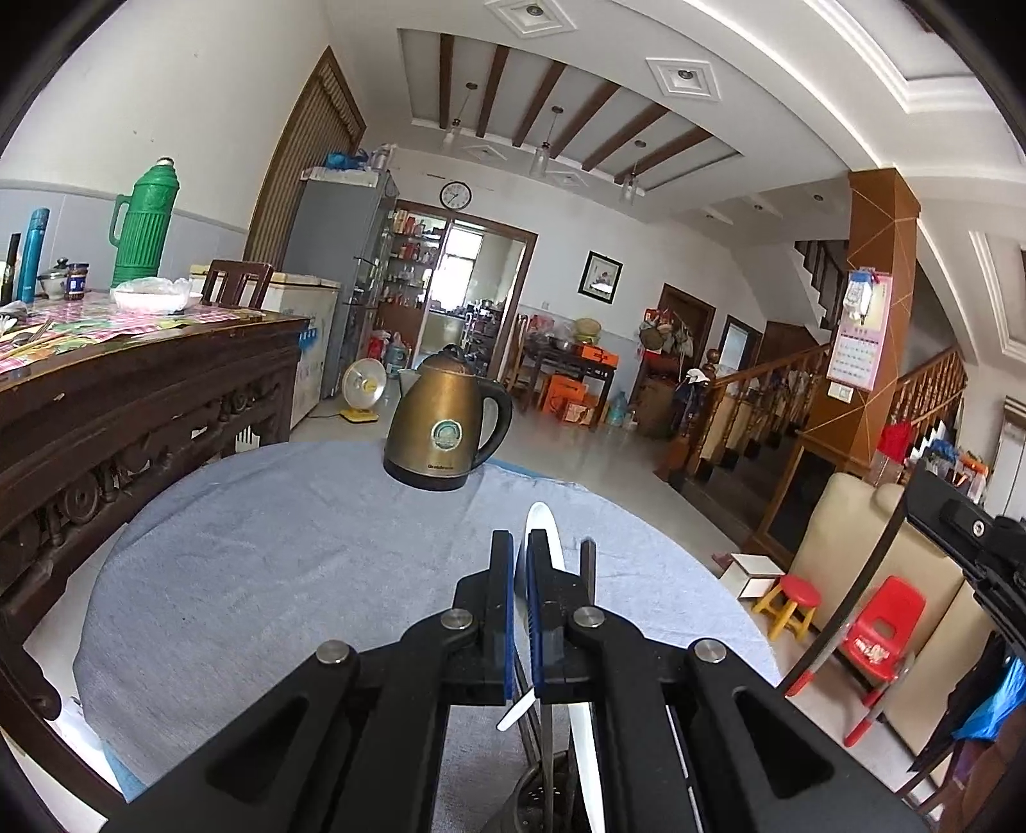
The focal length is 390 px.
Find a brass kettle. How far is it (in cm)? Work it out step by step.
Pixel: (433, 441)
Edges: (414, 486), (476, 376)
Size in pixels = sqrt((476 - 414)^2 + (486 - 376)^2) = 126 px
Physical size ≈ 20.9 cm
Depth = focal length * physical size / size in pixels = 390 * 20.9 / 126 = 64.7 cm
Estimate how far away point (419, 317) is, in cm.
435.9
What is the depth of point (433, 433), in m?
0.614
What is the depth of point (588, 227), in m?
4.312
